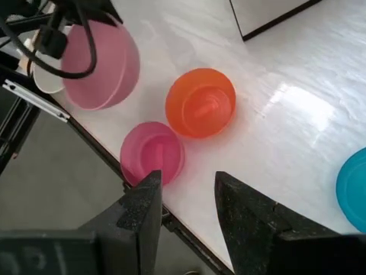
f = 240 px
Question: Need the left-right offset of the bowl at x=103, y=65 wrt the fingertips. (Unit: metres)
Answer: That's 0.118 metres left.

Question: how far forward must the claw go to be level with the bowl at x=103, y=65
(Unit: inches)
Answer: About 13.5 inches along the axis.

